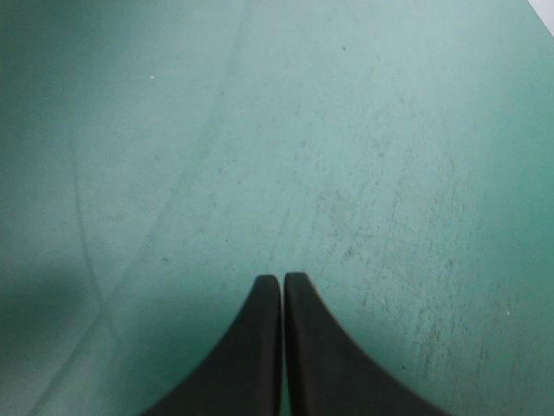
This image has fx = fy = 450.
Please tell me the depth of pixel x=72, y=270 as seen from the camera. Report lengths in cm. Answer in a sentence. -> Pixel x=72, y=270 has a depth from the camera of 19.9 centimetres.
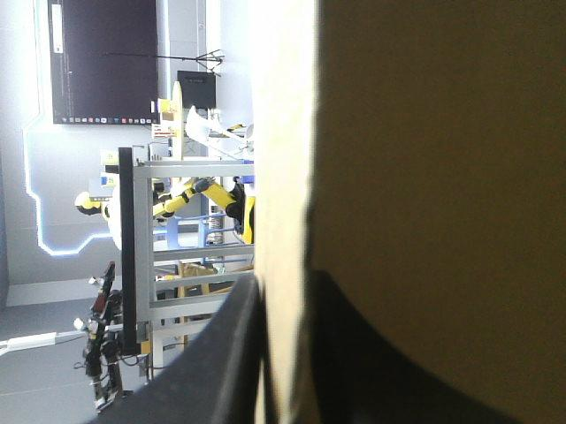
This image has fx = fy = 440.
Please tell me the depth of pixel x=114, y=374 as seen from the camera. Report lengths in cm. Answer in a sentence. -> Pixel x=114, y=374 has a depth from the camera of 209.6 centimetres.
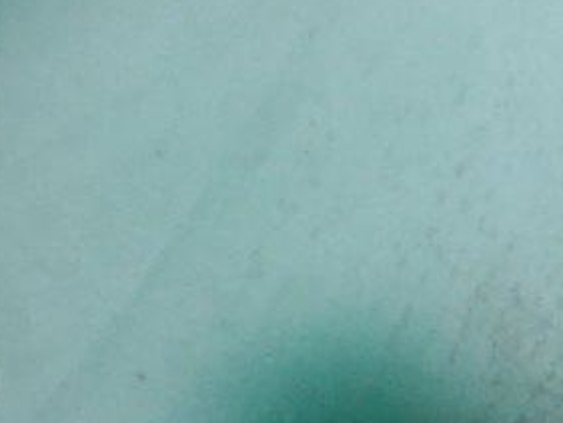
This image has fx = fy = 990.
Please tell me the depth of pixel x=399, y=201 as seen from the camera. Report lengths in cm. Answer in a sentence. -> Pixel x=399, y=201 has a depth from the camera of 27.0 centimetres.
